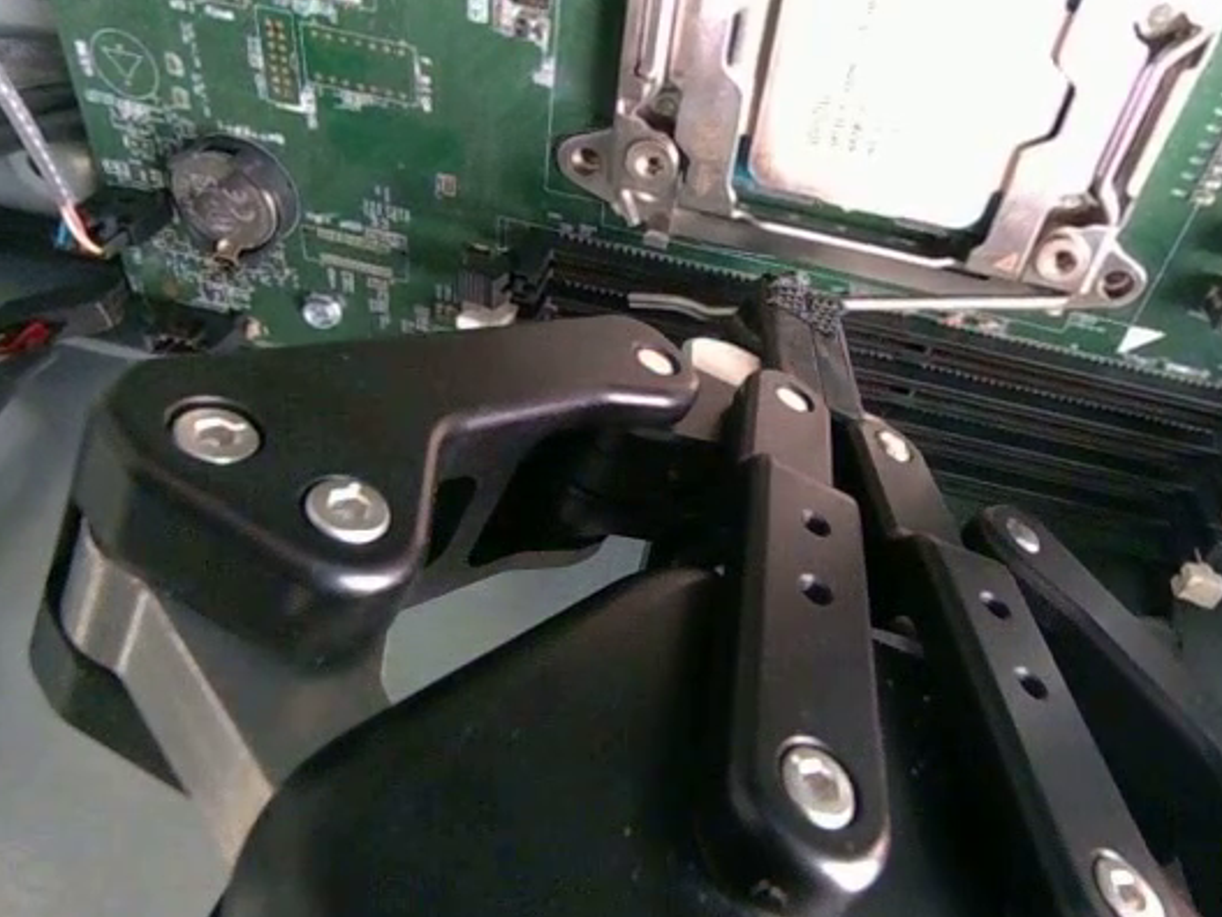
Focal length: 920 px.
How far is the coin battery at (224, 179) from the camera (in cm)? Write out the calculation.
Actual size ≈ 2.2 cm
Edge pixels: (205, 140), (260, 250)
Size in the image = √((260 - 205)² + (250 - 140)²) = 123 px
Distance = focal length · actual size / size in the image = 920 · 2.2 / 123 = 16.5 cm
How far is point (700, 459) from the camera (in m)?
0.109
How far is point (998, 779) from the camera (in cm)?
7.1
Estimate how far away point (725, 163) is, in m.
0.147
